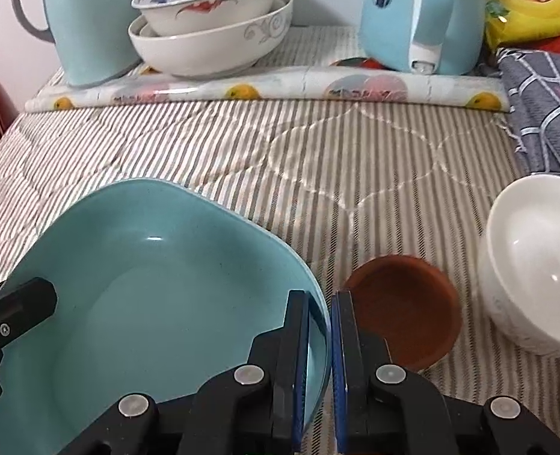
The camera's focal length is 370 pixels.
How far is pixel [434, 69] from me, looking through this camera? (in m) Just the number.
0.333
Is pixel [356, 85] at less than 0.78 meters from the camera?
Yes
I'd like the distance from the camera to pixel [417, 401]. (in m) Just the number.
0.066
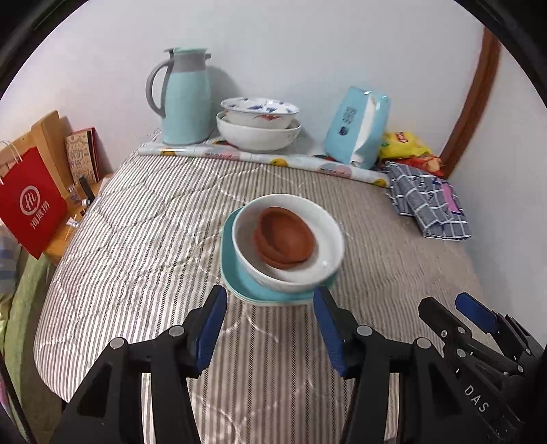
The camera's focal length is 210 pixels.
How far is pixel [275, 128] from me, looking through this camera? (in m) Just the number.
0.391
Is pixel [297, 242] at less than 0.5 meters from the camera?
Yes
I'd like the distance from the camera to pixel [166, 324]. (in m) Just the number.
0.209
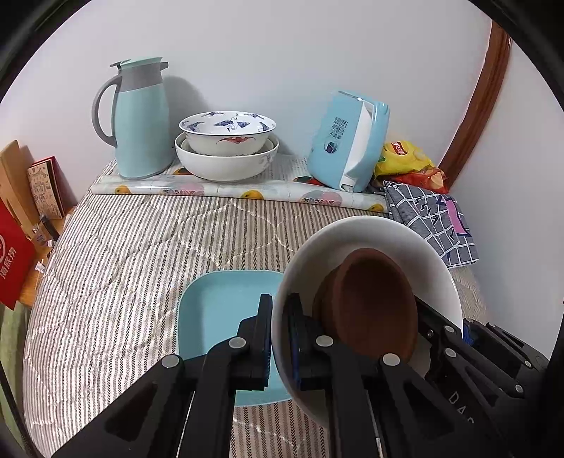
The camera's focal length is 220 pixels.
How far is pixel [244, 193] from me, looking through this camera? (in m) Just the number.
0.353
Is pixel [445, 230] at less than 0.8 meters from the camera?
Yes
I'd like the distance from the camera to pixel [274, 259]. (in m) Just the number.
0.301
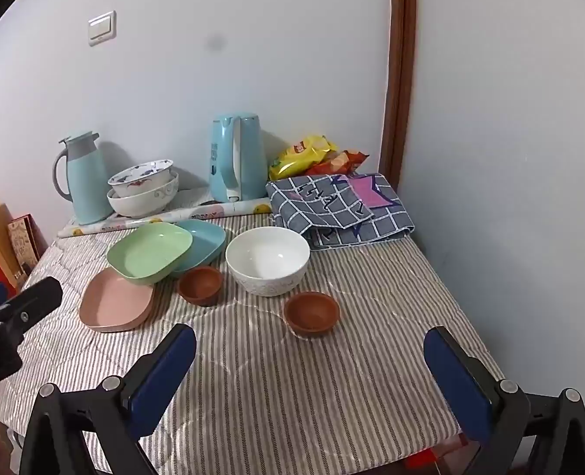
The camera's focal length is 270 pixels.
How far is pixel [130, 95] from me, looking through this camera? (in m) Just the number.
0.553
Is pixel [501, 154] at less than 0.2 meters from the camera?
No
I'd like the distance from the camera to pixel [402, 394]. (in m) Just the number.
0.255
